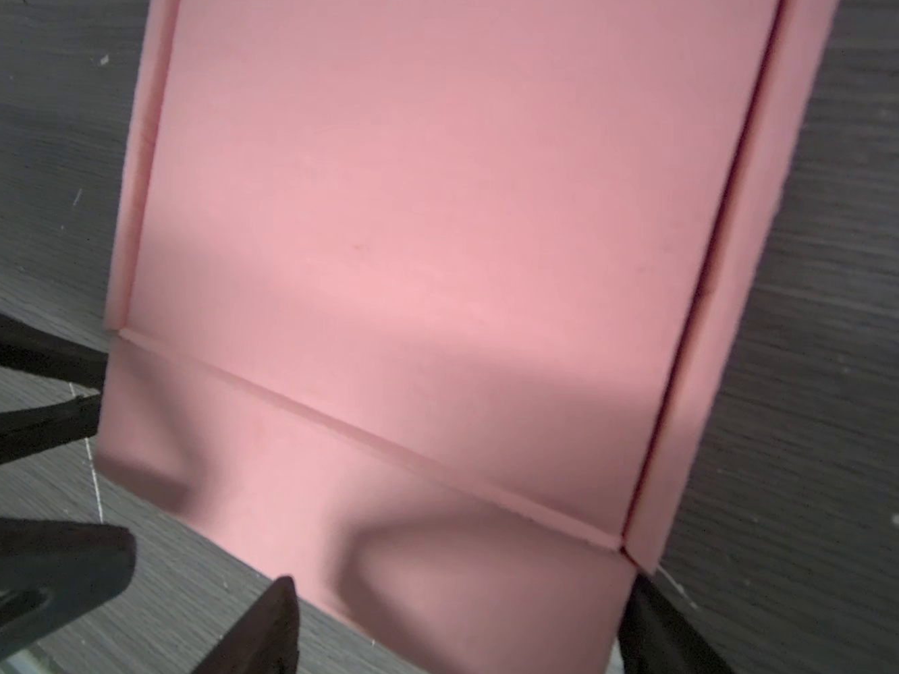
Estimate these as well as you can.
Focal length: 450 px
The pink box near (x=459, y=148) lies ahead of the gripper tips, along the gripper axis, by four centimetres.
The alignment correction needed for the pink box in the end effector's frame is zero centimetres right and eight centimetres up.
